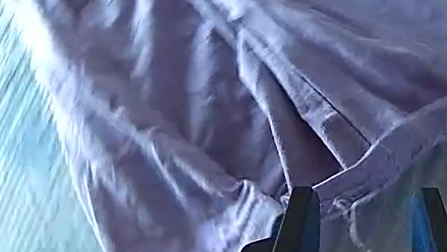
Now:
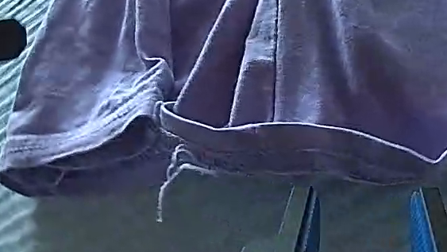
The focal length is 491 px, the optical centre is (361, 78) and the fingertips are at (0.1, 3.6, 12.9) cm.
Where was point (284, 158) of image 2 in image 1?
[407, 151]
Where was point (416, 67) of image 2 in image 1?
[423, 53]
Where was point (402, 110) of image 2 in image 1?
[435, 81]
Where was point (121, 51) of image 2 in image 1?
[192, 208]
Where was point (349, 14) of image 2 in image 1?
[362, 49]
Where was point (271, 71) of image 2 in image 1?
[341, 118]
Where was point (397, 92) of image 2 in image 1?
[427, 73]
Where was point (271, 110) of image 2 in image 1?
[364, 139]
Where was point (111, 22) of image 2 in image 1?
[163, 197]
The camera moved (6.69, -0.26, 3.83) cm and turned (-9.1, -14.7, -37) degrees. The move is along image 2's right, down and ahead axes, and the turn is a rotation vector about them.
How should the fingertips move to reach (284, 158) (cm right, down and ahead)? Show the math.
Match in image 1: (407, 151)
Lens distortion: small
Corrected for the turn = (407, 151) rotated by (9.1, 14.7, 37) degrees = (498, 133)
Shift in x = 498 - 284 = 214 px
Pixels from centre = 498 - 361 = 137 px
Depth = (focal length * move right - pixels from centre * move ahead) / shift = (491 * 6.69 - 137 * 3.83) / 214 = (3284.79 - 524.71) / 214 = 2760.08 / 214 = 12.9 cm
Right of the camera = (x - centre x) * depth / focal length = (284 - 361) * 12.9 / 491 = -2.0 cm
Down from the camera = (y - centre y) * depth / focal length = (158 - 78) * 12.9 / 491 = 2.1 cm
From the fingertips = (right, down, depth) - fingertips = (-2.0, 2.1, 12.9) - (0.1, 3.6, 12.9) = (-2.1, -1.5, 0.0) cm
Between the fingers? maybe
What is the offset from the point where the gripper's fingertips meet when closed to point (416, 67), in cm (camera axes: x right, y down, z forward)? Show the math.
Match in image 1: (423, 53)
Lens distortion: small
Corrected for the turn = (423, 53) rotated by (9.1, 14.7, 37) degrees = (580, 62)
Shift in x = 580 - 416 = 164 px
Pixels from centre = 580 - 361 = 219 px
Depth = (focal length * move right - pixels from centre * move ahead) / shift = (491 * 6.69 - 219 * 3.83) / 164 = (3284.79 - 838.77) / 164 = 2446.02 / 164 = 14.9 cm
Right of the camera = (x - centre x) * depth / focal length = (416 - 361) * 14.9 / 491 = 1.7 cm
Down from the camera = (y - centre y) * depth / focal length = (67 - 78) * 14.9 / 491 = -0.3 cm
From the fingertips = (right, down, depth) - fingertips = (1.7, -0.3, 14.9) - (0.1, 3.6, 12.9) = (1.6, -3.9, 2.0) cm
Between the fingers? no
